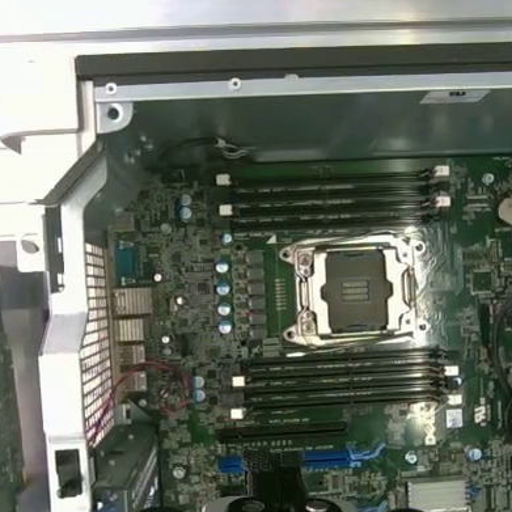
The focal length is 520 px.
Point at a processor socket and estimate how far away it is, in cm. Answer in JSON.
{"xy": [351, 290], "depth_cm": 35.8}
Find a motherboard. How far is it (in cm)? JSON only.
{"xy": [189, 292], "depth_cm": 35.8}
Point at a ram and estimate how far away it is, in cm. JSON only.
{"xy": [338, 397], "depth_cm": 36.2}
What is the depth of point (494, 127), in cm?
29.4
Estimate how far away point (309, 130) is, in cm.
28.0
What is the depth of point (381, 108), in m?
0.244
